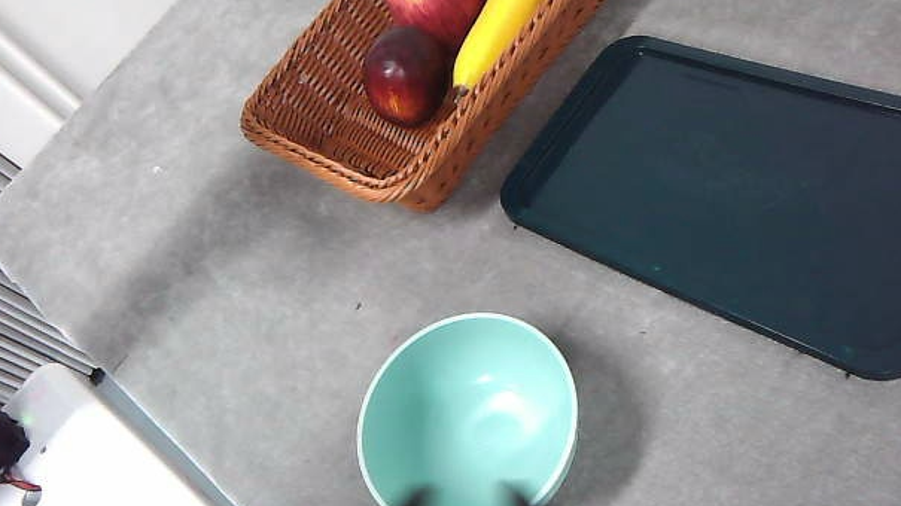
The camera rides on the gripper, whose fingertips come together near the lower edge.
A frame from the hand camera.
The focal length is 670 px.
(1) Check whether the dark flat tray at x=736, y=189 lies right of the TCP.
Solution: yes
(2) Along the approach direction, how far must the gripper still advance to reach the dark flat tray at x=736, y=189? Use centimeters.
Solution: I'd say 30 centimeters.
